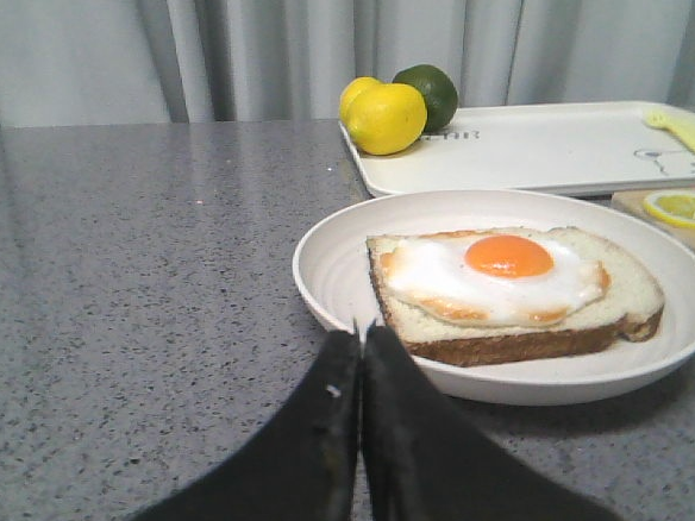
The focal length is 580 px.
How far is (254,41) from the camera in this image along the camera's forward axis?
2.205 feet

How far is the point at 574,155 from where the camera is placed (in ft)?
1.748

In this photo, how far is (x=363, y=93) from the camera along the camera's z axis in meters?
0.526

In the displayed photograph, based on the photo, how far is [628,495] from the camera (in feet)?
0.637

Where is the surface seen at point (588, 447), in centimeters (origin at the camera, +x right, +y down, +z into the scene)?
(8.6, 6.7, 21.2)

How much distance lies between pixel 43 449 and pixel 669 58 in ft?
2.608

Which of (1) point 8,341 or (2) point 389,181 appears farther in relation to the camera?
(2) point 389,181

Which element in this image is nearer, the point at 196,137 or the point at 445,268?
the point at 445,268

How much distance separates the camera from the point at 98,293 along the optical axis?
1.050 ft

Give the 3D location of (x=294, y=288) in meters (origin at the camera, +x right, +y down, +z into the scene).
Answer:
(-0.029, 0.015, 0.321)

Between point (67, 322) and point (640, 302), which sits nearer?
point (640, 302)

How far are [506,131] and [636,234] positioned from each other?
0.322m

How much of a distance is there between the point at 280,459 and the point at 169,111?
68.1 cm

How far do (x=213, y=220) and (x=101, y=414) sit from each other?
198 mm

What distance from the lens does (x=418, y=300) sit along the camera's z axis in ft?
0.856

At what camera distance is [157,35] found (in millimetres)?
657

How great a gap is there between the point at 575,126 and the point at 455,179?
9.04 inches

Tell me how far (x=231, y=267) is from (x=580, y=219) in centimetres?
20.9

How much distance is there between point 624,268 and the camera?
29.2 centimetres

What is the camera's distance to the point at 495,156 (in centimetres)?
53.2

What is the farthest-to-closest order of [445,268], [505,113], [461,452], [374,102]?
[505,113] → [374,102] → [445,268] → [461,452]

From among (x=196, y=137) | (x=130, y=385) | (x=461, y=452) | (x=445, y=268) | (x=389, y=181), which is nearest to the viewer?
(x=461, y=452)

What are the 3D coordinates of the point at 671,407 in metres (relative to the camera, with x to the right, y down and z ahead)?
(0.127, 0.057, 0.231)
